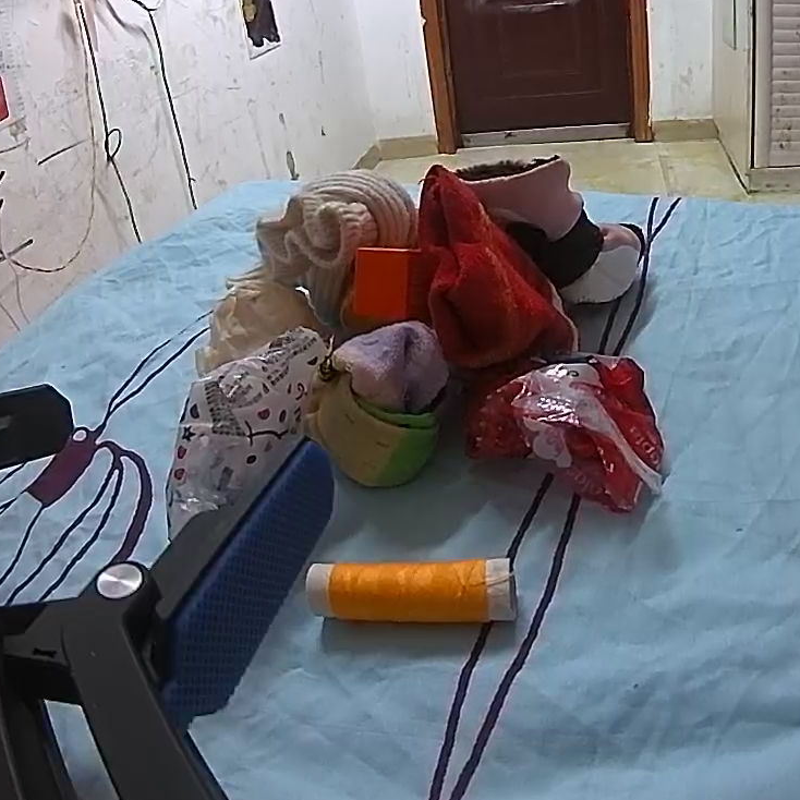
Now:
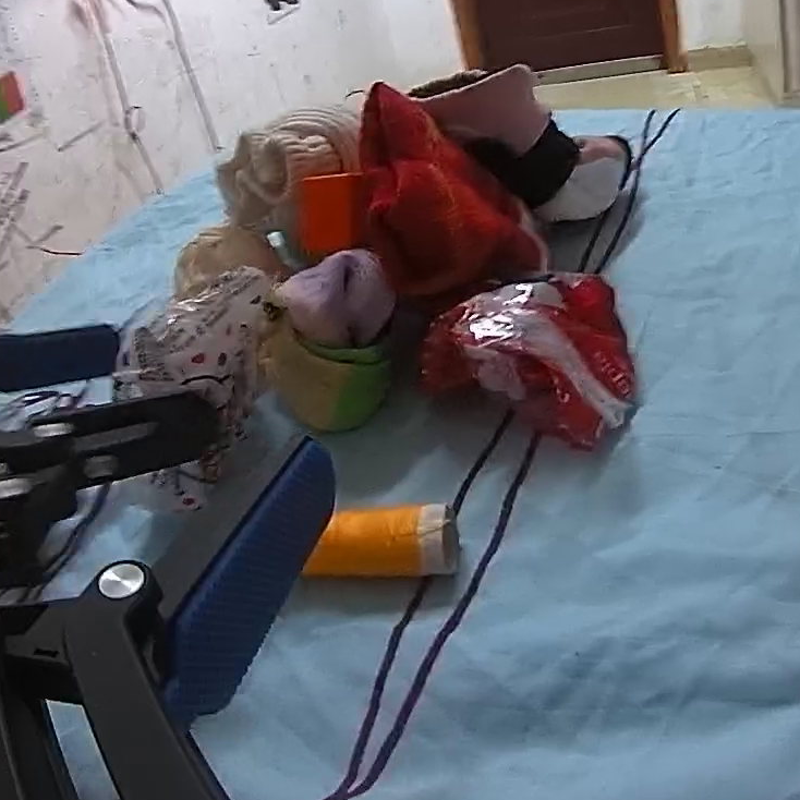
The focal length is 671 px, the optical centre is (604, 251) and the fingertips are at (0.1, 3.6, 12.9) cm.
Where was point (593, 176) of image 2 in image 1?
[614, 262]
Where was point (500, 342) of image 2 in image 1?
[557, 417]
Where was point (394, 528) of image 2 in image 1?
[464, 579]
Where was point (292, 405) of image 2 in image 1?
[340, 460]
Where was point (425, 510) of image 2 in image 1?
[490, 564]
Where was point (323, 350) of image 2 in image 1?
[382, 413]
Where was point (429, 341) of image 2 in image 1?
[486, 411]
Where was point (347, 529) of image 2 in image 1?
[417, 579]
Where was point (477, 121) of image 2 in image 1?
[519, 207]
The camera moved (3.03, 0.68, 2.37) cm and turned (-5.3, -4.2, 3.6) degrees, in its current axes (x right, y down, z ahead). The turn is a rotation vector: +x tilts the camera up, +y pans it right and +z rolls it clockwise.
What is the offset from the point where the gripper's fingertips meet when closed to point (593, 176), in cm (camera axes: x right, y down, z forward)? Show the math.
Same point in image 1: (614, 262)
Lens distortion: small
Corrected for the turn = (614, 262) rotated by (5.3, 4.2, -3.6) degrees = (662, 198)
Shift in x = 662 - 593 = 69 px
Pixels from centre = 662 - 604 = 58 px
Depth = (focal length × move right - pixels from centre × move ahead) / shift = (671 × 3.03 - 58 × 2.37) / 69 = (2033.13 - 137.46) / 69 = 1895.67 / 69 = 27.5 cm
Right of the camera = (x - centre x) × depth / focal length = (593 - 604) × 27.5 / 671 = -0.5 cm
Down from the camera = (y - centre y) × depth / focal length = (176 - 251) × 27.5 / 671 = -3.1 cm
From the fingertips = (right, down, depth) - fingertips = (-0.5, -3.1, 27.5) - (0.1, 3.6, 12.9) = (-0.6, -6.7, 14.6) cm
Between the fingers? no
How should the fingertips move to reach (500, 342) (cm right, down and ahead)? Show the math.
Same point in image 1: (557, 417)
Lens distortion: small
Corrected for the turn = (557, 417) rotated by (5.3, 4.2, -3.6) degrees = (615, 353)
Shift in x = 615 - 500 = 115 px
Pixels from centre = 615 - 604 = 11 px
Depth = (focal length × move right - pixels from centre × move ahead) / shift = (671 × 3.03 - 11 × 2.37) / 115 = (2033.13 - 26.07) / 115 = 2007.06 / 115 = 17.5 cm
Right of the camera = (x - centre x) × depth / focal length = (500 - 604) × 17.5 / 671 = -2.7 cm
Down from the camera = (y - centre y) × depth / focal length = (342 - 251) × 17.5 / 671 = 2.4 cm
From the fingertips = (right, down, depth) - fingertips = (-2.7, 2.4, 17.5) - (0.1, 3.6, 12.9) = (-2.8, -1.2, 4.6) cm
Between the fingers? no
